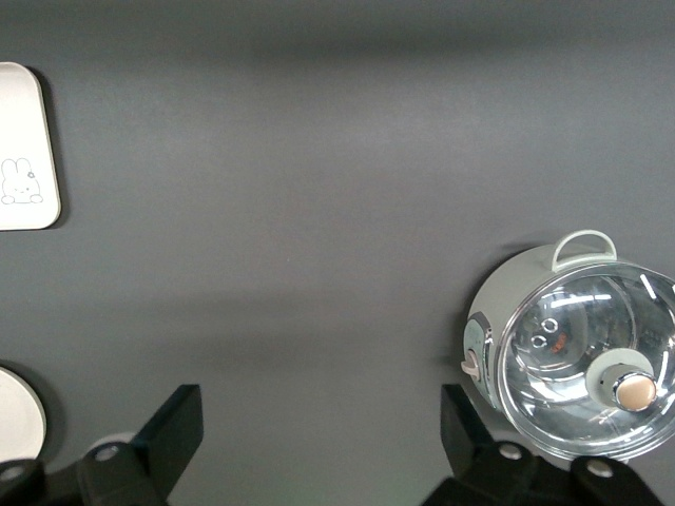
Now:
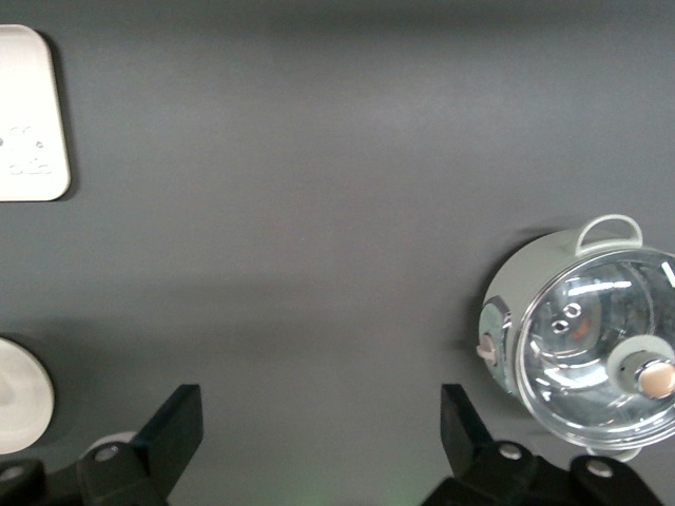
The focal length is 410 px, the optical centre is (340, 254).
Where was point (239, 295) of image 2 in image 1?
[228, 316]
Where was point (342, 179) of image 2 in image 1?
[325, 201]
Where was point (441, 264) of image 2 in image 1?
[425, 281]
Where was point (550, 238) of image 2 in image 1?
[529, 254]
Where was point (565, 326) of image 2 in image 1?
[544, 341]
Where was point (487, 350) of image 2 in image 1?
[471, 366]
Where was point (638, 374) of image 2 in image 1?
[616, 387]
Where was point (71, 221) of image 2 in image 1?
[62, 248]
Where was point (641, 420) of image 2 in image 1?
[625, 433]
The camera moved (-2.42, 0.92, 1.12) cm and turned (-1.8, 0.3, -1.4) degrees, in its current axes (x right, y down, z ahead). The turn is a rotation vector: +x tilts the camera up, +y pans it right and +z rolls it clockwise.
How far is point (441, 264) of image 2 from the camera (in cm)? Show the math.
In image 1: (425, 281)
Lens distortion: small
Without the rotation = (425, 281) rotated by (1.8, -0.3, 1.4) degrees = (422, 270)
Parallax in x = 422 - 441 = -19 px
Pixels from centre = 422 - 340 = 82 px
Depth = (focal length * move right - pixels from centre * move ahead) / parallax = (410 * (-2.42) - 82 * 1.12) / (-19) = (-992.2 - 91.84) / (-19) = -1084.04 / (-19) = 57.1 cm
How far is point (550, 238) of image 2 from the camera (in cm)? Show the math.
In image 1: (529, 254)
Lens distortion: small
Without the rotation = (529, 254) rotated by (1.8, -0.3, 1.4) degrees = (527, 246)
Parallax in x = 527 - 550 = -23 px
Pixels from centre = 527 - 340 = 187 px
Depth = (focal length * move right - pixels from centre * move ahead) / parallax = (410 * (-2.42) - 187 * 1.12) / (-23) = (-992.2 - 209.44) / (-23) = -1201.64 / (-23) = 52.2 cm
